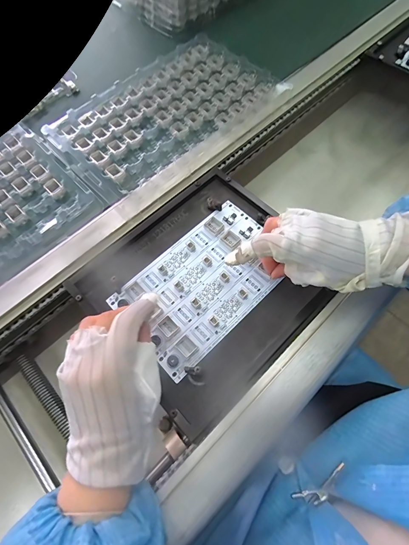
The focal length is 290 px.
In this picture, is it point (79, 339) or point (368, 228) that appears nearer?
point (79, 339)

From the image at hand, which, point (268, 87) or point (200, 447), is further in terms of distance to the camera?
point (268, 87)

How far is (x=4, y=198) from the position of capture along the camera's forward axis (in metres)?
0.399

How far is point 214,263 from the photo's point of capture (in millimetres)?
368

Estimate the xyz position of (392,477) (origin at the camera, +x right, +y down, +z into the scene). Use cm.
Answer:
(14.0, 15.3, 21.9)

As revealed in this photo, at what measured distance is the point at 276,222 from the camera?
30.8 cm

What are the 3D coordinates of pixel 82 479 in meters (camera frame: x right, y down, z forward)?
(-0.087, 0.149, 0.211)

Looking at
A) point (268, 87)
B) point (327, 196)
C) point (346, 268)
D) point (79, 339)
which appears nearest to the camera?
point (79, 339)

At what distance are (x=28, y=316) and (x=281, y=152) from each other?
48.0 centimetres

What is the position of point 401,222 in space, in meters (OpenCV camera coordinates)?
(0.182, -0.046, 0.271)

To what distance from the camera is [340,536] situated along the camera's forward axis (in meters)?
0.211

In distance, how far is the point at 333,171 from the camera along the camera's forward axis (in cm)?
57.0

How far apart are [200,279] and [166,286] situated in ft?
0.137

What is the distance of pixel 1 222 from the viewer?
1.264 feet

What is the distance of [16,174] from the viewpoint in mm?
413

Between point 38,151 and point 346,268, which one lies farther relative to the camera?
point 38,151

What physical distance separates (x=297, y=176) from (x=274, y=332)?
0.353m

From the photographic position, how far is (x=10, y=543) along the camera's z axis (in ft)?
0.646

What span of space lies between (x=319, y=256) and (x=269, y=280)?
95 millimetres

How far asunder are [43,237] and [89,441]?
26.9cm

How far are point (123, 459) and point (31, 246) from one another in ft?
0.929

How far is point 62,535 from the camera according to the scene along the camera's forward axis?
0.193 metres

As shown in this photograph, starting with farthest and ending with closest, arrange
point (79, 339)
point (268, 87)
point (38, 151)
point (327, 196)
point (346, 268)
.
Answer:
point (327, 196), point (268, 87), point (38, 151), point (346, 268), point (79, 339)
